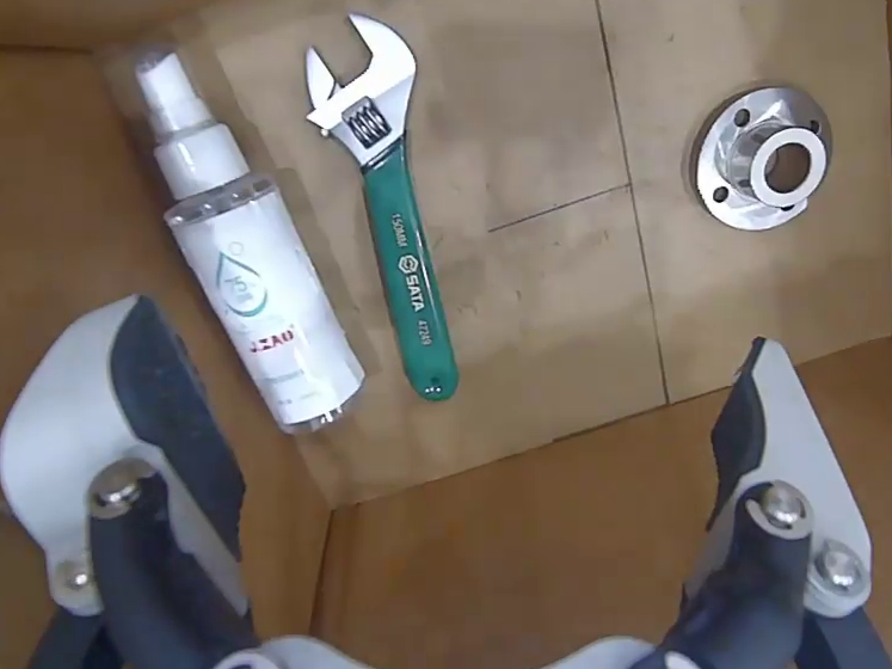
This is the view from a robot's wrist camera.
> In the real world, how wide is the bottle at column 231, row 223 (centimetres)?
3.8 cm.
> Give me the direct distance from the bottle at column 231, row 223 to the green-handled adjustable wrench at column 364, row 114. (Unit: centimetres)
6.4 cm.
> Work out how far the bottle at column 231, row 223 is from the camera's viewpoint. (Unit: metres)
0.192 m.
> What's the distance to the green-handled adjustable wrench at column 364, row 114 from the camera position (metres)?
0.212 m.
